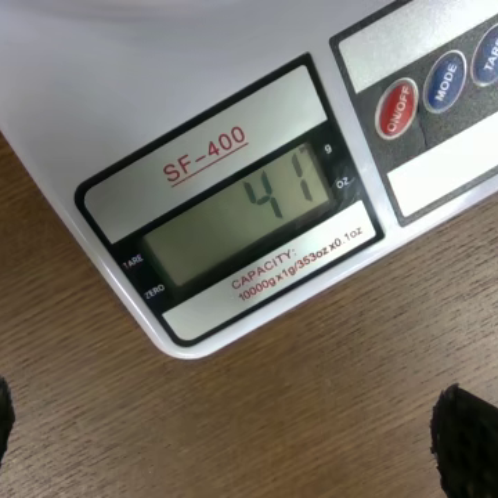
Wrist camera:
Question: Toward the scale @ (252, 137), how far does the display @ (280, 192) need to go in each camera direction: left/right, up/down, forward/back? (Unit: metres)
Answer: Left 0.008 m, up 0.013 m, back 0.007 m

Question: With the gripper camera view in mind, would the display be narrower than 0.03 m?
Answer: Yes

